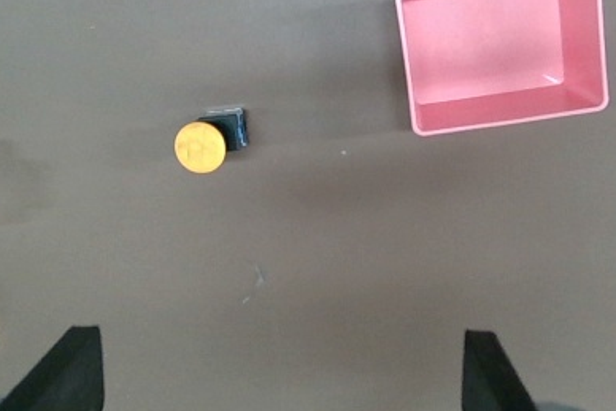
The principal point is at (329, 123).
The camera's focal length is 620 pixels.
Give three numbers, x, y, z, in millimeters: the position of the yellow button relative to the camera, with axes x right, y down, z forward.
(-95, 16, 455)
